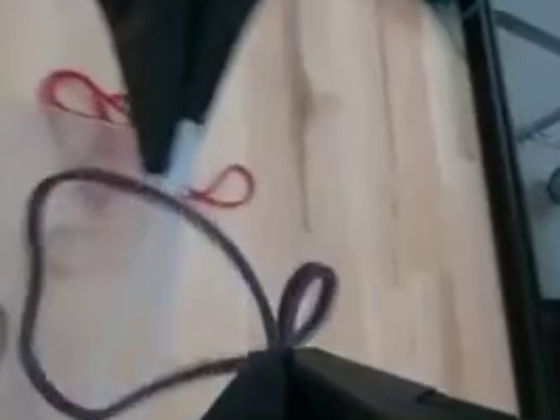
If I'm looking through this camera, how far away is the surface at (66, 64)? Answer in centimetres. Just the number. 38.1
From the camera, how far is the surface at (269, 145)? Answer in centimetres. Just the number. 44.8
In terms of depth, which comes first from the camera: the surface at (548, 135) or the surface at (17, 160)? surface at (17, 160)
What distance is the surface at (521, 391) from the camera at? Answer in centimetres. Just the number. 50.4
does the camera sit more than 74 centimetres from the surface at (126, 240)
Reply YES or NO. NO
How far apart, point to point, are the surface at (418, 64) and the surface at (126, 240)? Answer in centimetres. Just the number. 31.1
